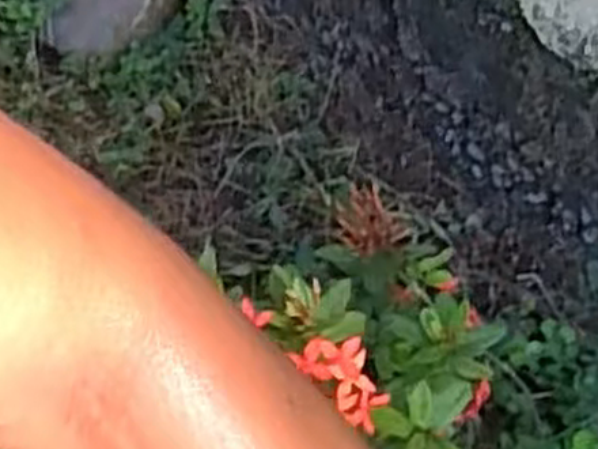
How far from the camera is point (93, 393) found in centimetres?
24.5

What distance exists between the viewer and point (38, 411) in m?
0.243

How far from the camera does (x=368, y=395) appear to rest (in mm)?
356

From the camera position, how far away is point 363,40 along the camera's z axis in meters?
0.733

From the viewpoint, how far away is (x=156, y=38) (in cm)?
79.4

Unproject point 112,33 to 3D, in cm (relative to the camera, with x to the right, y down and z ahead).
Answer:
(-13.9, -14.2, 79.8)

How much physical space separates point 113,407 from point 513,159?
0.449 meters

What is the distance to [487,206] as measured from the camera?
691mm

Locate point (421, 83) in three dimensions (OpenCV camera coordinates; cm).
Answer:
(8.0, -9.1, 69.6)

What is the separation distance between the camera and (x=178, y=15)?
80.7 cm

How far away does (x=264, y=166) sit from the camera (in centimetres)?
72.8

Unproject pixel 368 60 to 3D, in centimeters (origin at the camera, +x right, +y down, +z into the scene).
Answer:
(4.8, -11.2, 73.3)

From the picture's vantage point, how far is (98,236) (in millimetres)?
237
